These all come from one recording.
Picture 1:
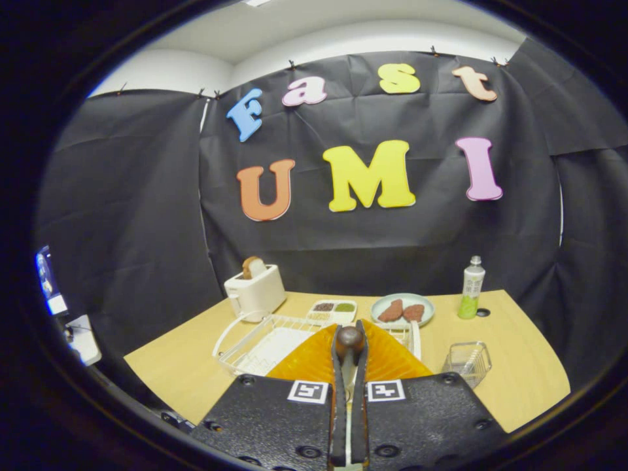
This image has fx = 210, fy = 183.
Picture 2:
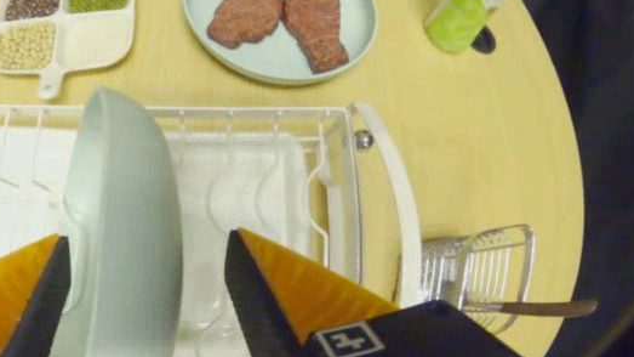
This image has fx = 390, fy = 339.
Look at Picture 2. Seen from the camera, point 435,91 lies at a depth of 42.3 cm.
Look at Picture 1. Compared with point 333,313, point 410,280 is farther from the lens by 14.0 cm.
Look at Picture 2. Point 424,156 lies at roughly 39.7 cm from the camera.
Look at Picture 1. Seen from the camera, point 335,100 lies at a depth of 77.5 cm.
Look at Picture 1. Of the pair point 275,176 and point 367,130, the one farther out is point 275,176.
